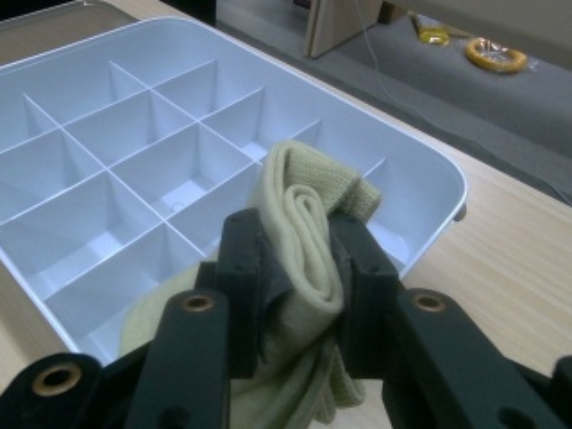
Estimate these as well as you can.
How far does the camera sit from the folded yellowish cloth at pixel column 301, row 235?
(A) 12.8 cm (B) 26.2 cm (C) 9.0 cm (D) 18.3 cm
Answer: C
Can you tell how far the spot at pixel column 533, row 340 is from the camera?
(A) 41.2 cm (B) 27.6 cm (C) 18.5 cm (D) 12.4 cm
Answer: B
Where along the depth axis is the spot at pixel column 390, row 360, counting from the camera?
(A) 1.9 cm (B) 3.7 cm (C) 7.5 cm (D) 15.0 cm
Answer: C
Please tell me whether the spot at pixel column 15, row 63 or the spot at pixel column 333, row 58 is farther from the camera.
(A) the spot at pixel column 15, row 63 (B) the spot at pixel column 333, row 58
Answer: B
How far away from the viewer does the spot at pixel column 172, row 324 sit?
(A) 6.1 cm (B) 2.2 cm (C) 3.7 cm
Answer: A
Please tell me the depth of the spot at pixel column 526, row 360 as seen from the camera.
(A) 58.3 cm (B) 26.6 cm
Answer: B
